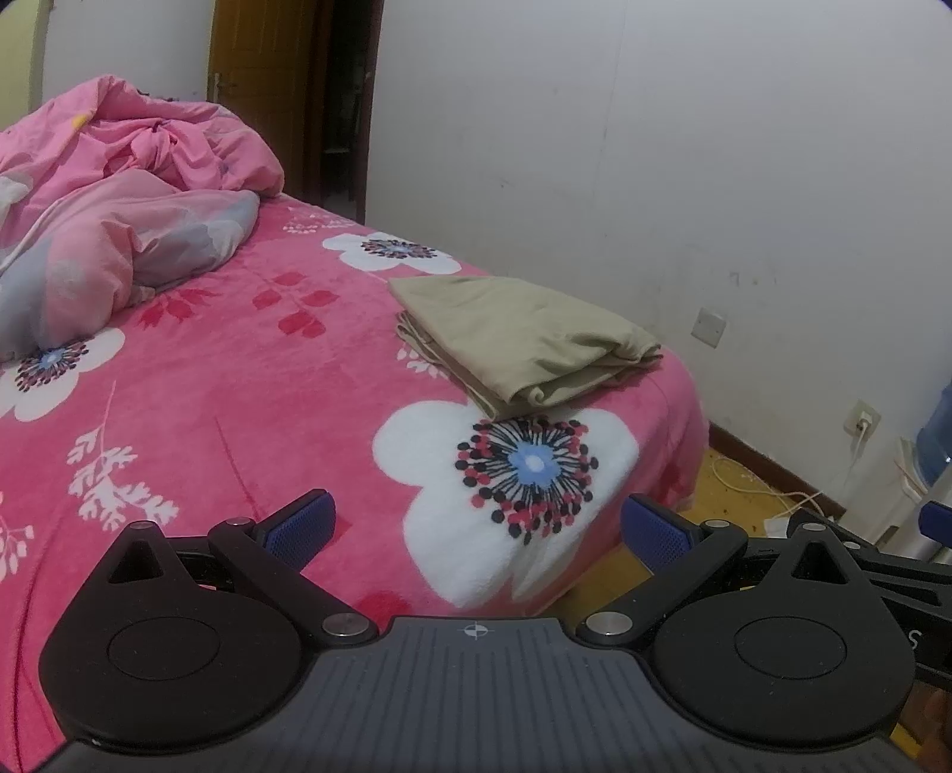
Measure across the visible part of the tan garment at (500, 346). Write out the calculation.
Actual span ~ 26.3 cm
Edges: (412, 348), (659, 344)
Apparent span = sqrt((659 - 412)**2 + (348 - 344)**2) = 247 px
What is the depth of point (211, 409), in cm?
35.1
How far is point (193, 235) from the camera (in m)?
0.555
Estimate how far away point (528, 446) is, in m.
0.358
